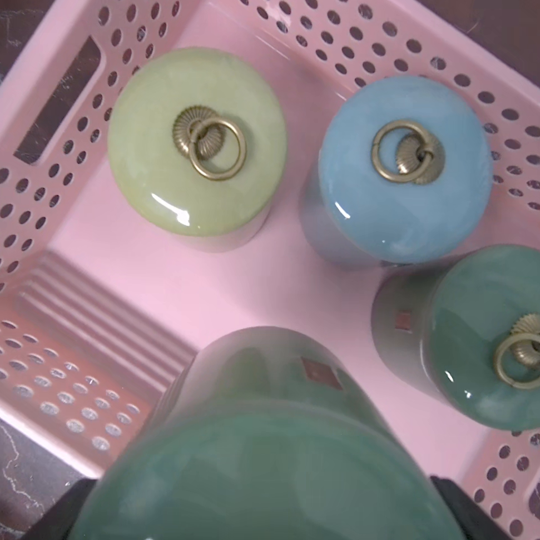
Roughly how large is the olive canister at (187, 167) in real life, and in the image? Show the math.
Real span ~ 7.8 cm
Opposite edges: (158, 226), (241, 59)
Span in pixels = sqrt((241 - 158)**2 + (226 - 59)**2) = 186 px
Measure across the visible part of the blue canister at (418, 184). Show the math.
Real span ~ 7.8 cm
Opposite edges: (321, 147), (483, 210)
Span in pixels = sqrt((483 - 321)**2 + (210 - 147)**2) = 174 px
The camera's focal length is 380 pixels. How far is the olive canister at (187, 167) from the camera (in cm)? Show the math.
Distance = focal length * real span / span in pixels = 380 * 7.8 / 186 = 15.9 cm
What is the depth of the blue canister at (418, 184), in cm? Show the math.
Distance = focal length * real span / span in pixels = 380 * 7.8 / 174 = 17.0 cm
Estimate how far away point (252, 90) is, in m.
0.164
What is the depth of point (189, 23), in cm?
25.1
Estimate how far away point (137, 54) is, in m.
0.224
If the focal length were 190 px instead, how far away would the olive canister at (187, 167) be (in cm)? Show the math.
Distance = focal length * real span / span in pixels = 190 * 7.8 / 186 = 8.0 cm
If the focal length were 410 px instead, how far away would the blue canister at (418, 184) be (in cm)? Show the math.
Distance = focal length * real span / span in pixels = 410 * 7.8 / 174 = 18.4 cm
